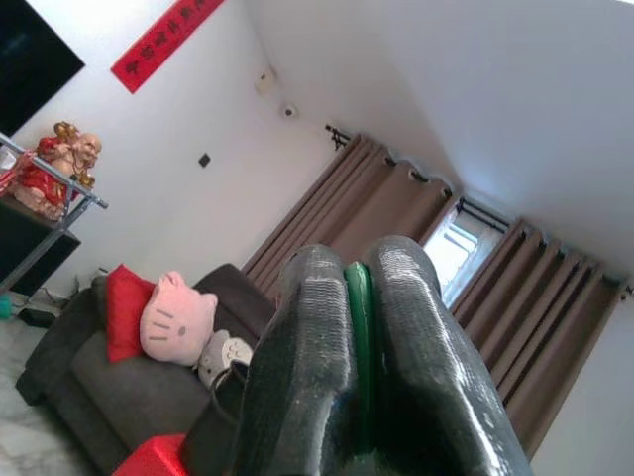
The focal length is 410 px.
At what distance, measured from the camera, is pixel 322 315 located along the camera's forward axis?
2.59 inches

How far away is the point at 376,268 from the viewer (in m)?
0.074

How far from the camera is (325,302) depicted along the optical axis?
0.068 metres

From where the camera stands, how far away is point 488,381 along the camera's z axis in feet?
0.205

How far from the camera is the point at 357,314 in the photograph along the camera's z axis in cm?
6.9

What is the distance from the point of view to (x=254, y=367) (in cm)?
6.5

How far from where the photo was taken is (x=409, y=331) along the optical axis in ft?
0.202

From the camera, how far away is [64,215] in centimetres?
119.4
